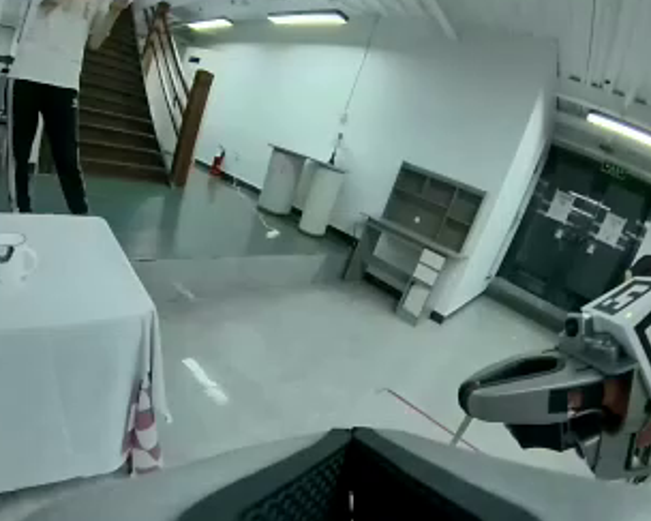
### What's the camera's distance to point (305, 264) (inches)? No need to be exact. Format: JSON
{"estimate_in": 108}

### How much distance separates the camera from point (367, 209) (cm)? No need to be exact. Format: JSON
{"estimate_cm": 331}

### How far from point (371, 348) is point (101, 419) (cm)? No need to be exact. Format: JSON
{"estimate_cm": 176}

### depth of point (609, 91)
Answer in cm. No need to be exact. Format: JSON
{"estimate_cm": 241}

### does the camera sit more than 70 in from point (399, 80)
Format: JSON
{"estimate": true}

